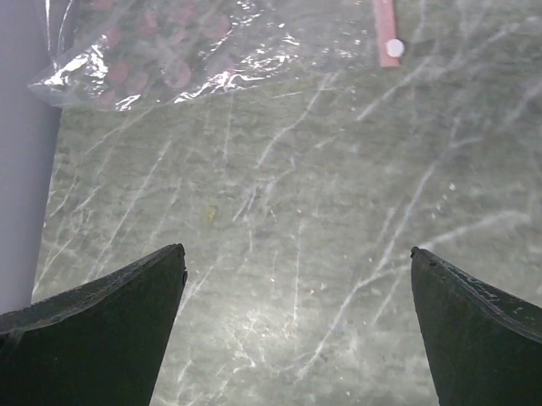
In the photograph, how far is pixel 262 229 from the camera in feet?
1.235

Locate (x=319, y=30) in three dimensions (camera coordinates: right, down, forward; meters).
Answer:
(0.045, -0.158, 0.359)

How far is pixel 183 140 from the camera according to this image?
1.312ft

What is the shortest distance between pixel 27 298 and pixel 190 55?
0.321m

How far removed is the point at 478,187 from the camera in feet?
1.047

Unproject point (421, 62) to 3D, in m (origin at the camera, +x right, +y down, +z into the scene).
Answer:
(0.132, -0.123, 0.333)

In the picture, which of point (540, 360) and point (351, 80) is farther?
point (351, 80)

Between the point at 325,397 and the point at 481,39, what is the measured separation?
34.9 cm

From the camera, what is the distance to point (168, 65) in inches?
15.89

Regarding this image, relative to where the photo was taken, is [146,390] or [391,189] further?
[391,189]

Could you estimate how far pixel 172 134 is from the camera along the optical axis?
1.323ft

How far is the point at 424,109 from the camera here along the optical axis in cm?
33.2

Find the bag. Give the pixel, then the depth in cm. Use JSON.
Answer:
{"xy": [173, 42], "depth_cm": 40.2}

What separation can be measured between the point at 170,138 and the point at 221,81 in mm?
76

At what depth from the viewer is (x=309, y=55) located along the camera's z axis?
0.362 metres

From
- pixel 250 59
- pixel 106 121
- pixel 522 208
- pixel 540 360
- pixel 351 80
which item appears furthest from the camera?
pixel 106 121

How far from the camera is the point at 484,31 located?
31.7 cm

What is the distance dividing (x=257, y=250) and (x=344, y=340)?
116 millimetres
